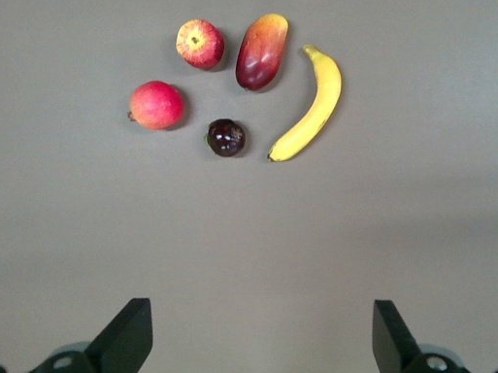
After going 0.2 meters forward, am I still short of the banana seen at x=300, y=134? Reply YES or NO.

YES.

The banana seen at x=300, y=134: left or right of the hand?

Right.

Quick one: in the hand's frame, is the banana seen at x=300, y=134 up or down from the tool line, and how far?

Up 0.091 meters.

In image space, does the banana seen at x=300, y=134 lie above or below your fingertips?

Above.

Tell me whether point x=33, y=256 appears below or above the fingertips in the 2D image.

Above.

